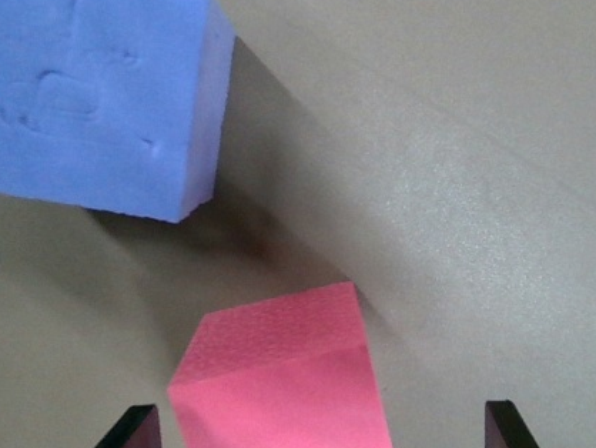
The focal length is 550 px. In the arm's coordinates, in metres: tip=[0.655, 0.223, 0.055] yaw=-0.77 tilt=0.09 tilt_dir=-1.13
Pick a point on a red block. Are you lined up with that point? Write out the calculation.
Red block: at (288, 437)
Spot straight below the gripper: (325, 410)
Gap right in the picture ~ -0.010 m
Gap up in the picture ~ -0.001 m
Picture right, in the arm's axes = (cos(yaw), sin(yaw)) = (cos(-0.77), sin(-0.77)) = (0.718, -0.696)
Picture up, in the arm's axes = (-sin(yaw), cos(yaw)) = (0.696, 0.718)
Move = gap right * picture right + gap up * picture up = -0.010 * (0.718, -0.696) + (-0.001) * (0.696, 0.718) = (-0.008, 0.006) m
Target = tip + move = (0.655, 0.223) + (-0.008, 0.006) = (0.647, 0.229) m
Length of the move = sqrt((-0.008)**2 + 0.006**2) = 0.010 m
Lined up (within 0.02 m)? 0.010 < 0.02, so yes
